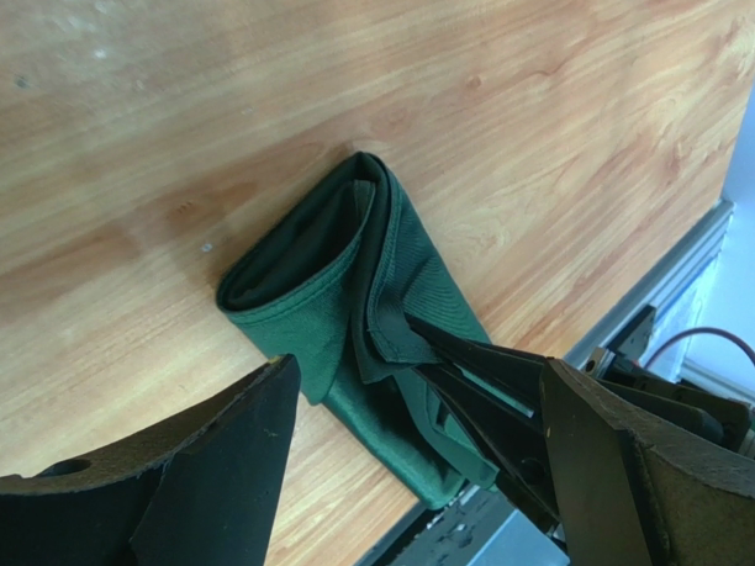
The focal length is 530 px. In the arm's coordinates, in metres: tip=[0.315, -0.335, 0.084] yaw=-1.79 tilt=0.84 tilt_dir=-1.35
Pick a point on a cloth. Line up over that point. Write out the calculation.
Cloth: at (343, 270)
Spot straight below the gripper: (305, 293)
Gap right in the image ~ 0.017 m
Gap up in the image ~ 0.004 m
Image right, in the arm's axes = (cos(yaw), sin(yaw)) = (cos(-1.79), sin(-1.79)) = (-0.217, -0.976)
Image up, in the arm's axes = (-sin(yaw), cos(yaw)) = (0.976, -0.217)
Move = gap right * image right + gap up * image up = 0.017 * (-0.217, -0.976) + 0.004 * (0.976, -0.217) = (0.000, -0.017) m
Goal = tip + move = (0.315, -0.335) + (0.000, -0.017) = (0.315, -0.352) m
Distance to move = sqrt(0.000**2 + (-0.017)**2) = 0.017 m
Already lined up (within 0.02 m)? 0.017 < 0.02, so yes
